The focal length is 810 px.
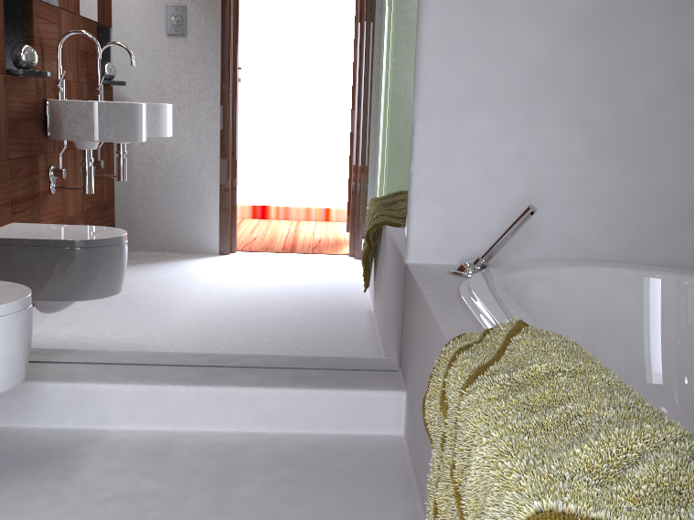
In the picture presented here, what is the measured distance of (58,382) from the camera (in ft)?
7.21

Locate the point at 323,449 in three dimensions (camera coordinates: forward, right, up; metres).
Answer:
(2.13, -0.06, -0.50)

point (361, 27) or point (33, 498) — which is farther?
point (361, 27)

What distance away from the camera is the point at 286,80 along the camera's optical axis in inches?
87.2

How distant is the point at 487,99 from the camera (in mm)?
2262

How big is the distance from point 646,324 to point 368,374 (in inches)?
30.9

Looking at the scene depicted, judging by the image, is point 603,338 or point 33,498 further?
point 603,338

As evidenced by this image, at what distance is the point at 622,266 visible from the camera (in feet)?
7.33

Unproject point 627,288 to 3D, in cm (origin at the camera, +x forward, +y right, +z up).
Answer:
(220, 77, -8)

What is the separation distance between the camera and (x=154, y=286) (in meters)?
2.31

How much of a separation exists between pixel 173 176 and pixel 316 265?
1.54 feet

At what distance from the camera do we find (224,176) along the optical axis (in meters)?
2.26

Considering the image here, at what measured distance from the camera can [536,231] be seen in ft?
7.66

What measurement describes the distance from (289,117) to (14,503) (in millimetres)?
1174

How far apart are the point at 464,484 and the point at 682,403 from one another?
4.00ft

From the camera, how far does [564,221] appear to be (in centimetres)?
233

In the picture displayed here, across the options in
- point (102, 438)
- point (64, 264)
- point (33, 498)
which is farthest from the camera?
point (64, 264)

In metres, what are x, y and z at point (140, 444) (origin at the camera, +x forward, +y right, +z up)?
(2.12, -0.54, -0.48)

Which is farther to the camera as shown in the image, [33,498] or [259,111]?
[259,111]

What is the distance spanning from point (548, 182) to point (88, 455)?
4.73 feet

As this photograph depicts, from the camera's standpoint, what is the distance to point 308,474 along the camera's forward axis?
6.49 feet

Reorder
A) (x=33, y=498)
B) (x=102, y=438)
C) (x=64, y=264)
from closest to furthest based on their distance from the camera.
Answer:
(x=33, y=498) → (x=102, y=438) → (x=64, y=264)

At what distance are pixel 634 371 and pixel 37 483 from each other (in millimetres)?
1535
